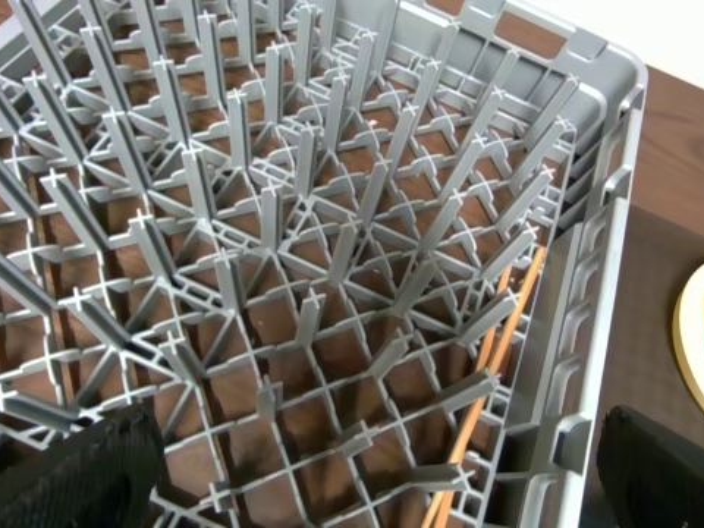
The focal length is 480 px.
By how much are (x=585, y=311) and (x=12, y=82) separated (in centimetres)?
46.3

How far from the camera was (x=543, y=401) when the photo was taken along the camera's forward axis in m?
0.295

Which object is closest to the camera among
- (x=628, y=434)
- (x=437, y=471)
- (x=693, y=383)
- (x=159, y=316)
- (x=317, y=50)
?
(x=628, y=434)

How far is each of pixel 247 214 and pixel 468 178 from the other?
0.639 feet

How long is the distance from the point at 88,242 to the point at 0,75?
7.04 inches

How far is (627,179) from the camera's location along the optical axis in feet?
1.080

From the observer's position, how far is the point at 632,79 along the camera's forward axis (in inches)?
15.09

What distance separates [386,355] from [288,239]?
123mm

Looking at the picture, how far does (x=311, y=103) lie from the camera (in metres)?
0.424

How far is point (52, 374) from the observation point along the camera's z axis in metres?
0.300

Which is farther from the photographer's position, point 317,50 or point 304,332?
point 317,50

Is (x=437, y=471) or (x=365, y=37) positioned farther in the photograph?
(x=365, y=37)

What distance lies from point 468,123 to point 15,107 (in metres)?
0.377

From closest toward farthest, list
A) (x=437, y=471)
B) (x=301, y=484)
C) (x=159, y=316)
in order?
1. (x=437, y=471)
2. (x=301, y=484)
3. (x=159, y=316)

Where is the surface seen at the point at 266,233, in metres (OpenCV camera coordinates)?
(-0.060, -0.021, 0.337)

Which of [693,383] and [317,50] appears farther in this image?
[317,50]

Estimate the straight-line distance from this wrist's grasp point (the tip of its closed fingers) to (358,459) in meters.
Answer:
0.233

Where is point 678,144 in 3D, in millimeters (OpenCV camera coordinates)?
(352, -129, 493)

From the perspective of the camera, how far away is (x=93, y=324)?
0.271 m

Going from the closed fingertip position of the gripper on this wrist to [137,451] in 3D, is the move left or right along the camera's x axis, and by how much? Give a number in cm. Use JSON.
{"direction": "left", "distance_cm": 4.5}

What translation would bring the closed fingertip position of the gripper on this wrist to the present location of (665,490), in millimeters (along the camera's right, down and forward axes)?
(45, 2, -23)

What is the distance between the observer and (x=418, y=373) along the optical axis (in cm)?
34.1

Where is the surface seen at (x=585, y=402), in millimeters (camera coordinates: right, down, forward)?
(127, 75, 251)

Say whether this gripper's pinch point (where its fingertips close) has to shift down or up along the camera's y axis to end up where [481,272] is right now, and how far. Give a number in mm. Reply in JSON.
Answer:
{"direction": "up", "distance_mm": 28}

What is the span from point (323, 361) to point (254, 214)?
0.124 metres

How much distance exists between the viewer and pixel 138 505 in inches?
3.70

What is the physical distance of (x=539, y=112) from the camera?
0.456 metres
